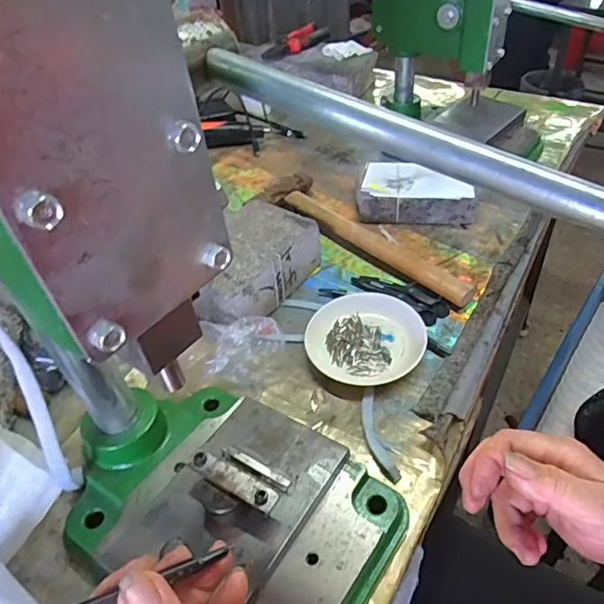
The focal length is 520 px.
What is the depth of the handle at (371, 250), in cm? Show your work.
Edge pixels: (283, 199), (471, 297)
Actual span: about 26.1 cm
Span in pixels = sqrt((471 - 283)^2 + (297 - 199)^2) = 212 px
Depth = focal length * actual span / span in pixels = 520 * 26.1 / 212 = 64.0 cm
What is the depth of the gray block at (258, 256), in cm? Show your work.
Edge pixels: (267, 202), (224, 324)
Actual span: about 14.5 cm
Span in pixels = sqrt((267 - 224)^2 + (324 - 202)^2) = 129 px
Depth = focal length * actual span / span in pixels = 520 * 14.5 / 129 = 58.4 cm
